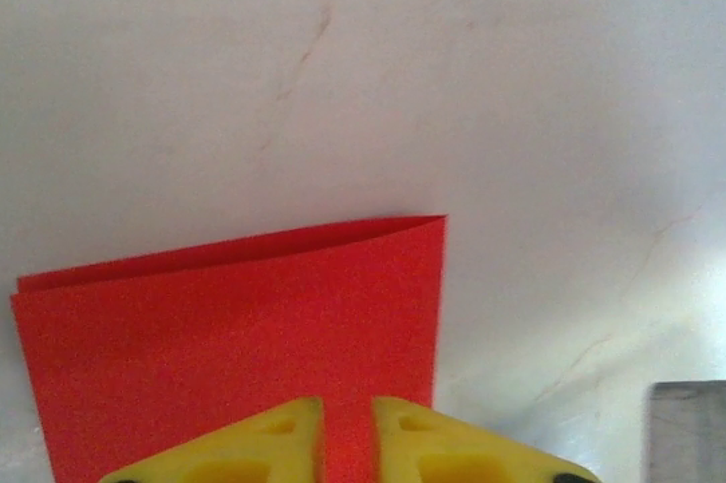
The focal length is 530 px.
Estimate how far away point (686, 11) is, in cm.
18.2
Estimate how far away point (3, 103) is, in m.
0.091
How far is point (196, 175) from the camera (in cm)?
11.0
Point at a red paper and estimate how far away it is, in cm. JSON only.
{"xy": [154, 349], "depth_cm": 11.4}
